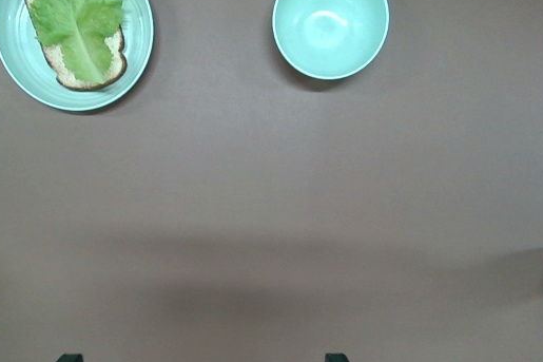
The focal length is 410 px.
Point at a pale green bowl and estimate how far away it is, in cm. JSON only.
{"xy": [331, 11], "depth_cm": 51.1}
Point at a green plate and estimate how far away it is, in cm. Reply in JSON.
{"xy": [20, 53], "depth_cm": 52.1}
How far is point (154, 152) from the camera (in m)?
0.551
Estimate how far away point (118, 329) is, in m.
0.588
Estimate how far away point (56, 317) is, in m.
0.587
